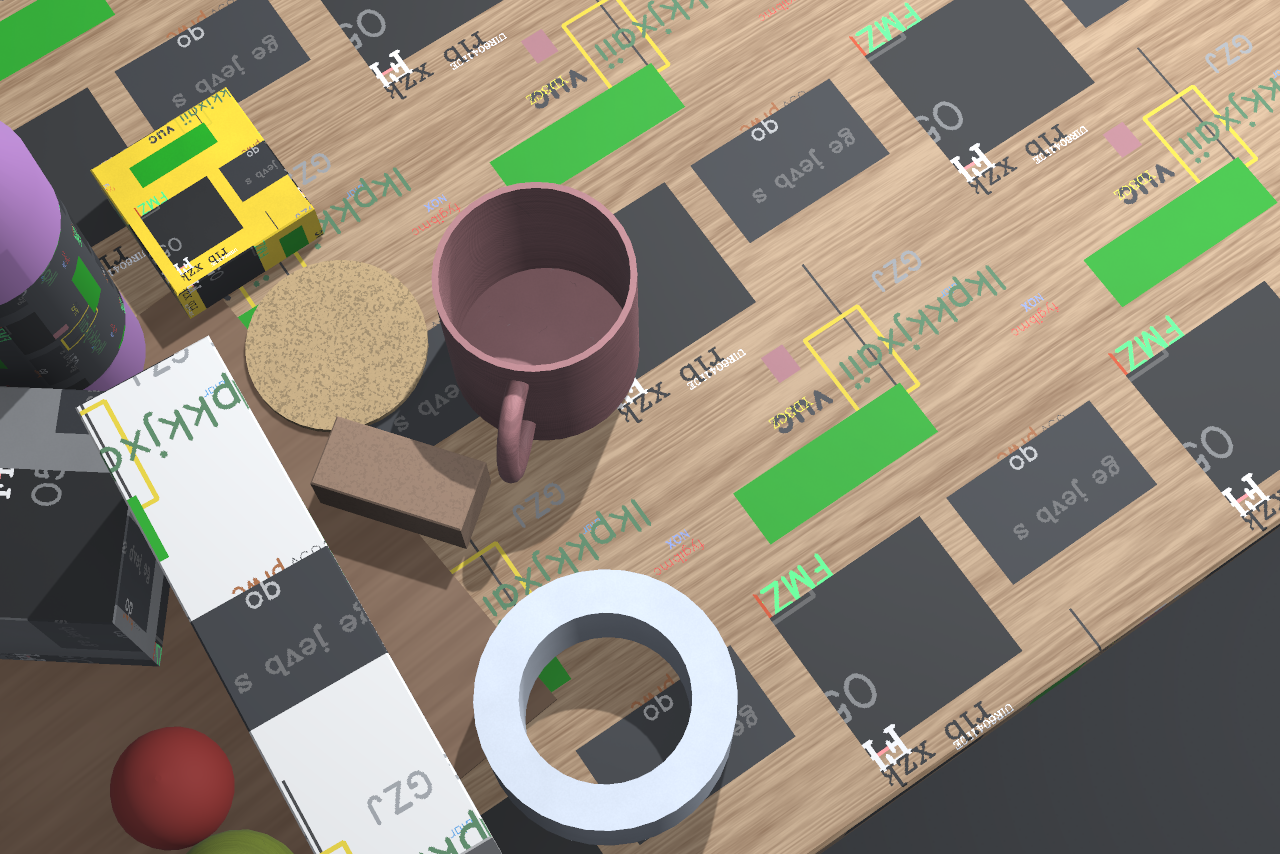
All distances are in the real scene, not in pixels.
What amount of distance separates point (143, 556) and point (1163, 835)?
1179mm

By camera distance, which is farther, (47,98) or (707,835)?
(47,98)

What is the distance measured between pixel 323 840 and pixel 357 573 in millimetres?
237

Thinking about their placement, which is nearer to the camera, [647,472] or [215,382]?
[215,382]

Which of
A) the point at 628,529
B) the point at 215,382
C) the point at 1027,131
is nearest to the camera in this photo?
the point at 215,382

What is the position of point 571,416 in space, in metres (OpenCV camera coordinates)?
(-0.032, -0.005, 0.960)

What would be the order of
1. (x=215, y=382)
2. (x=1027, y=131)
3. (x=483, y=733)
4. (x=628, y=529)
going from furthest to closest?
1. (x=1027, y=131)
2. (x=628, y=529)
3. (x=483, y=733)
4. (x=215, y=382)

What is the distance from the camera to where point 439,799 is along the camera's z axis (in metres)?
0.746

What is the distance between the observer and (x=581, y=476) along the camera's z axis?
980mm

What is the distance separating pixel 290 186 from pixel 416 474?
0.531 feet

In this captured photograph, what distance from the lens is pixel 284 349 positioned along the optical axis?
0.996 metres

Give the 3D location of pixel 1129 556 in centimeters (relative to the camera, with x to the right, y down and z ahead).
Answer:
(23.1, 6.1, 96.5)

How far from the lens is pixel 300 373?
0.992m

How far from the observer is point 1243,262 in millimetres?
1013

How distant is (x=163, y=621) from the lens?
952 mm

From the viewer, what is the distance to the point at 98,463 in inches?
35.15

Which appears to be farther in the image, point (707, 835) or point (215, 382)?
point (707, 835)

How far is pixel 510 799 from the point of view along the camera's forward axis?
3.034 ft

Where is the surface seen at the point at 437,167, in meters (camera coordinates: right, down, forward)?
(-0.102, -0.131, 1.033)

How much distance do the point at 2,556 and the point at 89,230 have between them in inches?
8.31

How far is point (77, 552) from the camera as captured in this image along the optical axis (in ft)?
2.887

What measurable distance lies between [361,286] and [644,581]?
0.714 ft

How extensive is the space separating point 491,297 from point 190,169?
159 millimetres
